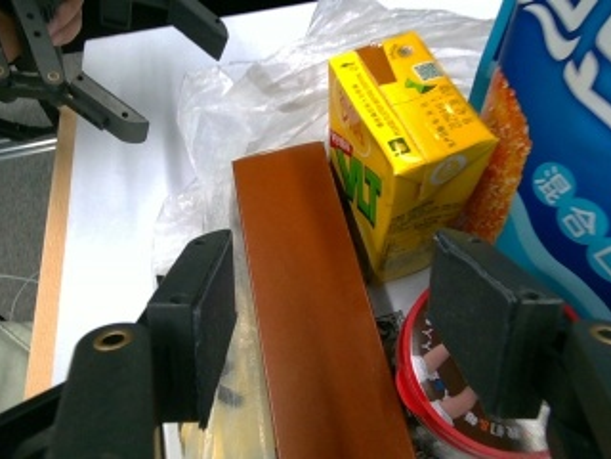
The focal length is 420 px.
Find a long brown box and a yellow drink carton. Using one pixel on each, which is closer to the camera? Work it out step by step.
Long brown box: at (304, 287), depth ≈ 17.3 cm
Yellow drink carton: at (400, 144), depth ≈ 14.5 cm
Compare the depths: 14.5 < 17.3
Closer: yellow drink carton
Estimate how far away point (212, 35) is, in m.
0.26
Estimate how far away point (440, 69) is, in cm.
15.9
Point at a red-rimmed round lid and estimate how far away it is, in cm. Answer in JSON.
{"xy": [436, 383], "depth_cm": 13.6}
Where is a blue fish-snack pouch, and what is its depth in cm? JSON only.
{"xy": [600, 144], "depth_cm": 12.1}
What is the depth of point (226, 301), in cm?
8.9
